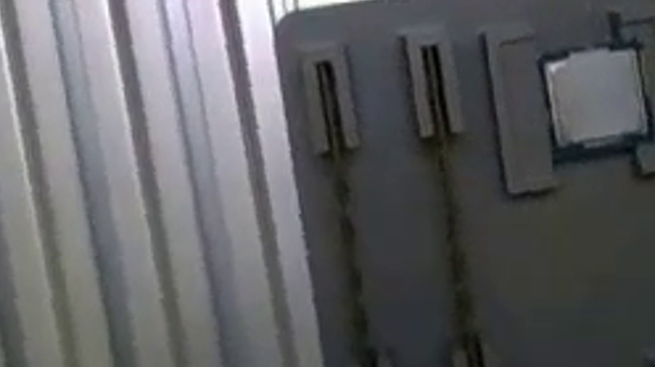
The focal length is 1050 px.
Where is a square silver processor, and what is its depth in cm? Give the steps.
Pixel: (598, 106)
Opposite edges: (588, 51), (603, 145)
Size in the image = sqrt((603 - 588)^2 + (145 - 51)^2) = 95 px
Real size: about 3.3 cm
Distance from the camera = focal length * real size / size in the image = 1050 * 3.3 / 95 = 36.5 cm
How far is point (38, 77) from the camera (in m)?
0.377
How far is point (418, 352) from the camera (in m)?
0.373
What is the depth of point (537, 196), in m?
0.371
